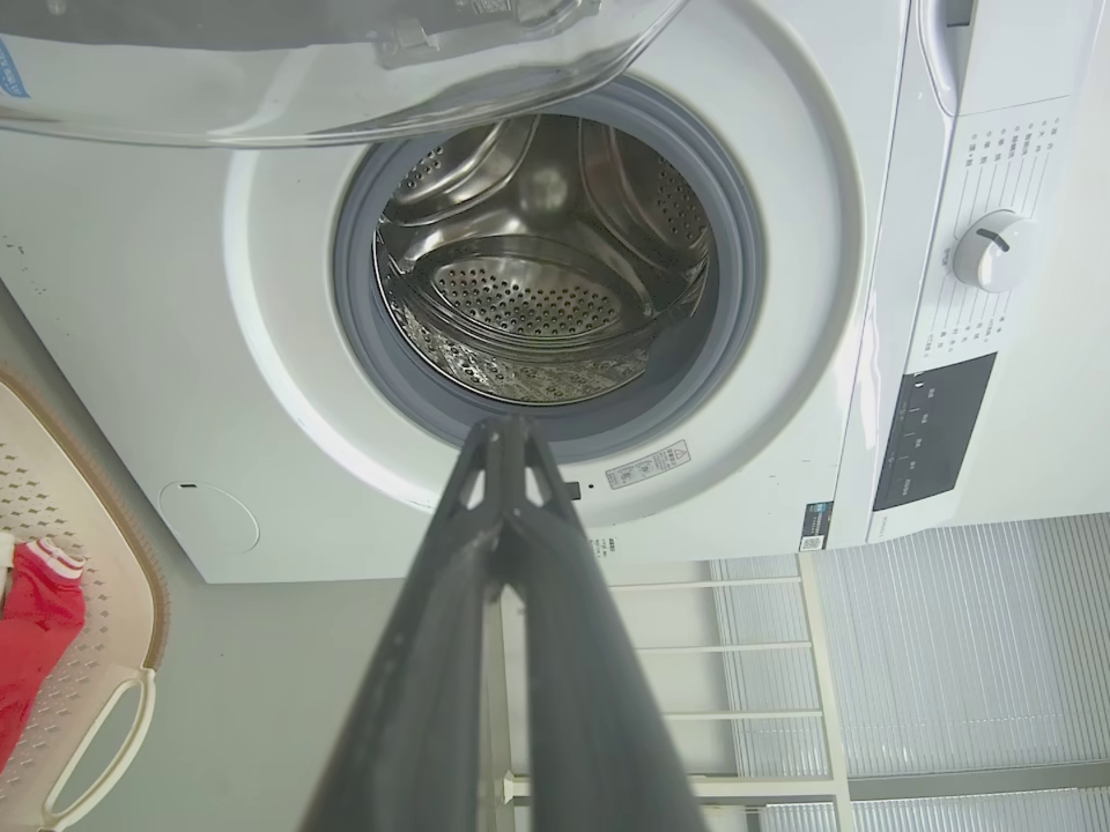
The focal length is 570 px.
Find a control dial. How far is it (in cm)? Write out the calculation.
Location: (994, 252)
Edge pixels: (980, 288), (1015, 214)
Span in pixels = sqrt((1015 - 980)**2 + (288 - 214)**2) = 82 px
Real span ~ 5.6 cm
Distance from the camera = focal length * real span / span in pixels = 570 * 5.6 / 82 = 38.9 cm
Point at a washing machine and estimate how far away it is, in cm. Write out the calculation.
Location: (316, 298)
Edge pixels: (25, 315), (1038, 257)
Span in pixels = sqrt((1038 - 25)**2 + (315 - 257)**2) = 1015 px
Real span ~ 82.4 cm
Distance from the camera = focal length * real span / span in pixels = 570 * 82.4 / 1015 = 46.3 cm
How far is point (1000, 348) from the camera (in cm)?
46.6
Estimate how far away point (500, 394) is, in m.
0.586
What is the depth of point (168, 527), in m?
0.658
